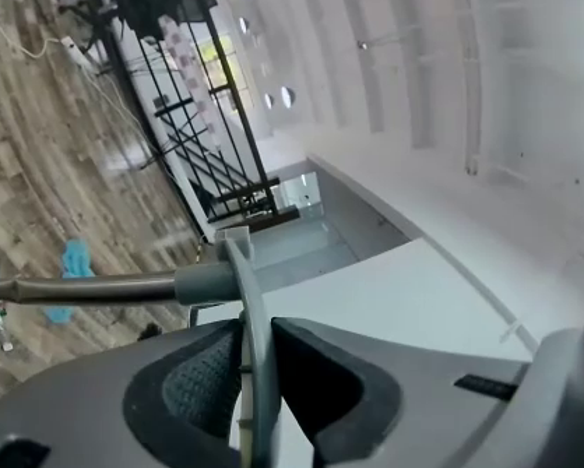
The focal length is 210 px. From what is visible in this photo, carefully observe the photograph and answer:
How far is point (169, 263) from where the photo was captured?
157.9 centimetres

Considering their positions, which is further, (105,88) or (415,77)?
(415,77)

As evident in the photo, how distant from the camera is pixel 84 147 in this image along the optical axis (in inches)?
32.45

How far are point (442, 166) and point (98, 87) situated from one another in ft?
12.711

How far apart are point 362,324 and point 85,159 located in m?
2.007

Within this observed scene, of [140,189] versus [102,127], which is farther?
[140,189]

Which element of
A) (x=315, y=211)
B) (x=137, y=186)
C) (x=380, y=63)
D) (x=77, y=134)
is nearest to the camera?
(x=77, y=134)

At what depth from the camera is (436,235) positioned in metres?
1.729

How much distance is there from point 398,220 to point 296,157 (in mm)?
3593

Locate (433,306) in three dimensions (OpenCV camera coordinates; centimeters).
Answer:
(96.4, 49.3, 130.5)

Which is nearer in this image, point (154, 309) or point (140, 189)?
point (154, 309)

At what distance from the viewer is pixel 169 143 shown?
74.31 inches

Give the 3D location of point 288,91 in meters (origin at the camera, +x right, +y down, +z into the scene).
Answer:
(0.011, -3.720, 4.854)

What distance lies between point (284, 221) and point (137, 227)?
184.6 centimetres

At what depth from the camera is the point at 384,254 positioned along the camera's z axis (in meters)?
1.782

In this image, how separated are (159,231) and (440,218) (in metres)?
2.572

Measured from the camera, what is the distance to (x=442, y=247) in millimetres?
1609

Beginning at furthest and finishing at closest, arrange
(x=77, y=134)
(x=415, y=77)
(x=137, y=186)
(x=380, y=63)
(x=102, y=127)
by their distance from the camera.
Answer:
(x=380, y=63), (x=415, y=77), (x=137, y=186), (x=102, y=127), (x=77, y=134)

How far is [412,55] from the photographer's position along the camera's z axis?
2149 millimetres

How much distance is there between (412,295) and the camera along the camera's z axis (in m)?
1.417

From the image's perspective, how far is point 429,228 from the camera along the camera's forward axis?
71.58 inches

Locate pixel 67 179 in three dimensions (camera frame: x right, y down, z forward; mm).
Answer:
(-1121, -262, 688)

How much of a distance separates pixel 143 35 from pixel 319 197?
5232mm
